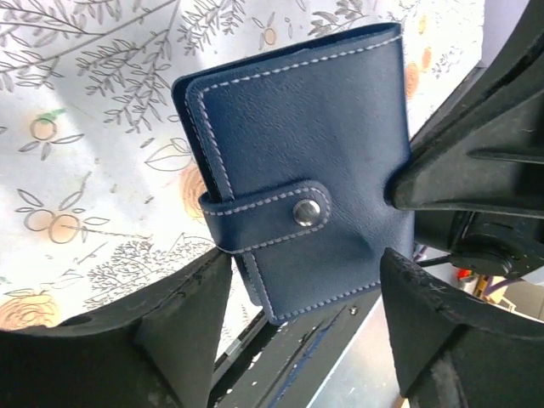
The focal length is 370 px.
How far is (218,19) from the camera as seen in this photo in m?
0.193

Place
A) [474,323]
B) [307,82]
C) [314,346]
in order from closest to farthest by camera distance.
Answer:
1. [474,323]
2. [307,82]
3. [314,346]

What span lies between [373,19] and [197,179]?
0.204 metres

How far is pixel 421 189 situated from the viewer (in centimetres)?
14.0

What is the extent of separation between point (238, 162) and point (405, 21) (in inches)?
11.67

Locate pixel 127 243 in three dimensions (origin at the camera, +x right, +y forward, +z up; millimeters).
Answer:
(-70, 187, -20)

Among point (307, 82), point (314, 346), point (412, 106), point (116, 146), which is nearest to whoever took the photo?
point (307, 82)

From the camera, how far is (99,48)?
6.21 inches

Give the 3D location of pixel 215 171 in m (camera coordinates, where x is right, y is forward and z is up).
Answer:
(-0.018, 0.119, 0.010)

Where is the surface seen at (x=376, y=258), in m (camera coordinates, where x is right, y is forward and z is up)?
(0.045, 0.152, -0.023)

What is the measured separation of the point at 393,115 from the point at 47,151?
13.5cm

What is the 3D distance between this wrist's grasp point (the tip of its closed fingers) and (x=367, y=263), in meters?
0.029

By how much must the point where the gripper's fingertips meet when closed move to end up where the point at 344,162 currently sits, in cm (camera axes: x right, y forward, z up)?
(1.4, -1.9, 3.5)

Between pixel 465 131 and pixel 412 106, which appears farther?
pixel 412 106

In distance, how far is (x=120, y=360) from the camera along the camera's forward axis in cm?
6.7

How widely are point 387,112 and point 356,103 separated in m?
0.013

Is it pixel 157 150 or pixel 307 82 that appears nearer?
pixel 307 82

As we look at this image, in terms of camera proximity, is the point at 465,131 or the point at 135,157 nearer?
the point at 465,131

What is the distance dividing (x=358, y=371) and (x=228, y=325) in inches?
10.32

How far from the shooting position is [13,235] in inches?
5.98

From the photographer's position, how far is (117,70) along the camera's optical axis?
165 mm

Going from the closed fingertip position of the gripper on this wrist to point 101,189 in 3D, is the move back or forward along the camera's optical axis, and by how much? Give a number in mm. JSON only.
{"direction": "forward", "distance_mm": 23}

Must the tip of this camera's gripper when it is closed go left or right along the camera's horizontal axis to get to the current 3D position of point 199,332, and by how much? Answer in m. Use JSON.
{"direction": "left", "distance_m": 0.034}

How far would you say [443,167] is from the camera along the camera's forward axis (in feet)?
0.450

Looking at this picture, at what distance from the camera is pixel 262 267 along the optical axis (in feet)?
0.456

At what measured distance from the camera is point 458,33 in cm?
42.9

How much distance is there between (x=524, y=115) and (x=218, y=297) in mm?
133
